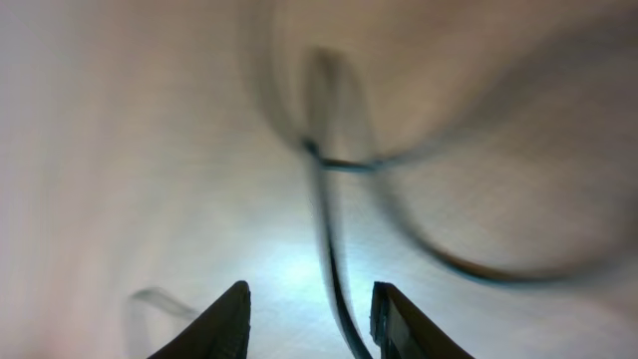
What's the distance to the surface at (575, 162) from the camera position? approximately 113 mm
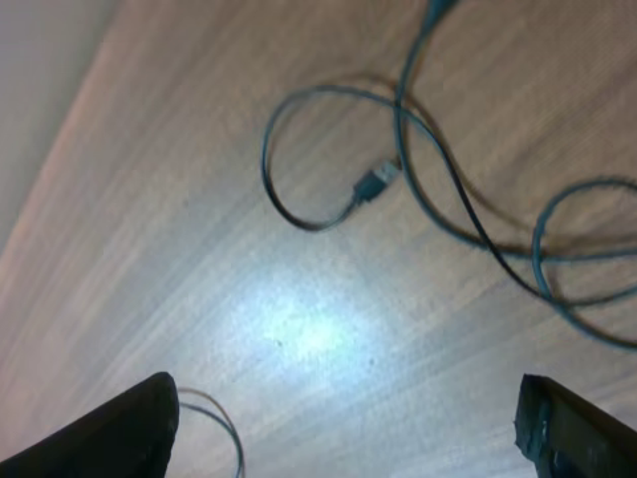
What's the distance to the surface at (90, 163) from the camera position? approximately 458 mm
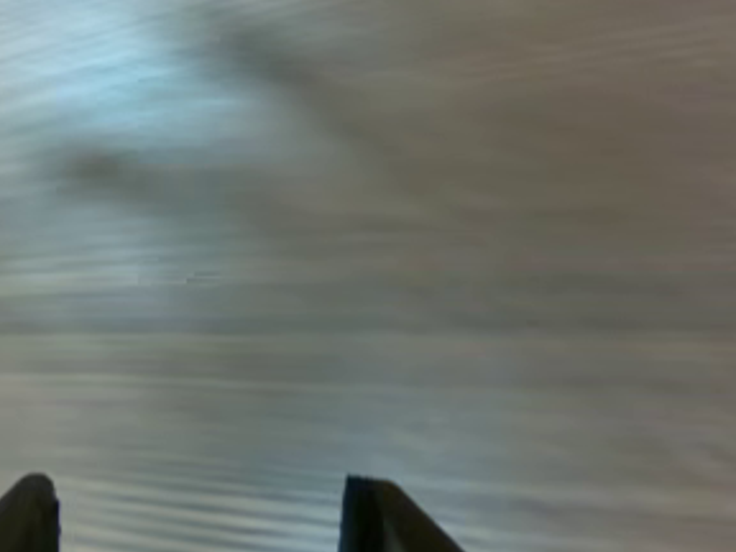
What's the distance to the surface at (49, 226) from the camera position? approximately 241 mm
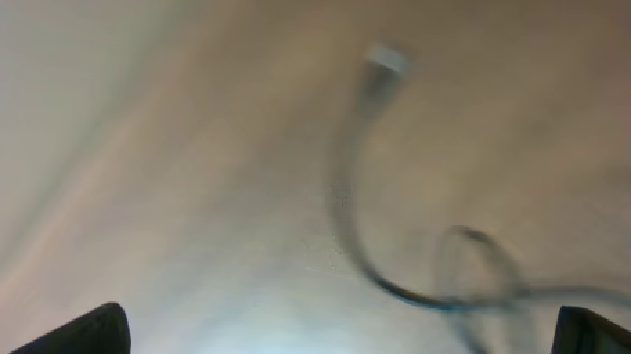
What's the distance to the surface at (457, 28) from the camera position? approximately 272 mm
